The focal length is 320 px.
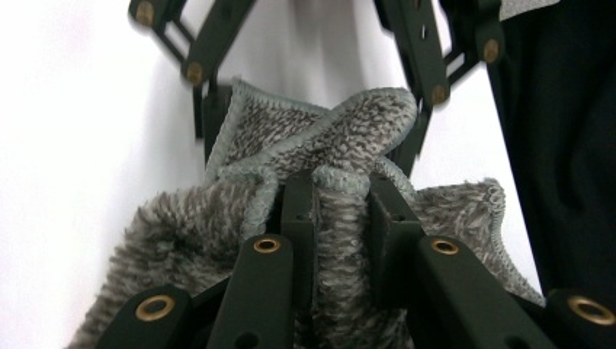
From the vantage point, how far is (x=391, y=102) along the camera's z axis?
87mm

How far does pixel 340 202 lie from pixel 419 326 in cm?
3.3

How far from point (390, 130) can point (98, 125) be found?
5.63 inches

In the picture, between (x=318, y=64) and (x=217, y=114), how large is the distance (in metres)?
0.092

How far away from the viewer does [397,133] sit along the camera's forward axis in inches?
3.40

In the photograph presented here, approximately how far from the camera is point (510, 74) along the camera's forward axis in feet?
0.947

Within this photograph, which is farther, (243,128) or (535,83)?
(535,83)

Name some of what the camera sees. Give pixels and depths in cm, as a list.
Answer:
- cloth (342, 137): 8.8 cm

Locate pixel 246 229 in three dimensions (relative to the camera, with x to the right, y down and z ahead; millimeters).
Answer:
(-16, 14, 80)

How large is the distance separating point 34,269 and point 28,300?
1.2 cm

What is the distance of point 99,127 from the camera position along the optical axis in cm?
15.3

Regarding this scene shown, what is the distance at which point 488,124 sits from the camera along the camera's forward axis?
177 millimetres

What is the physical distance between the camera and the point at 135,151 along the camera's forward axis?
0.501 feet

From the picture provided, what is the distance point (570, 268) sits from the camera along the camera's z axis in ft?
0.709

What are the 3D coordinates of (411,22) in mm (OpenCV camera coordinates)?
(35, -51, 105)

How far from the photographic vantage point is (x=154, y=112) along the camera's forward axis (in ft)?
0.519

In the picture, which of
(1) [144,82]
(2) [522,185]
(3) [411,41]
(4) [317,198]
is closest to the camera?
(4) [317,198]

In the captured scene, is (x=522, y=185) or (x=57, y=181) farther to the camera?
(x=522, y=185)
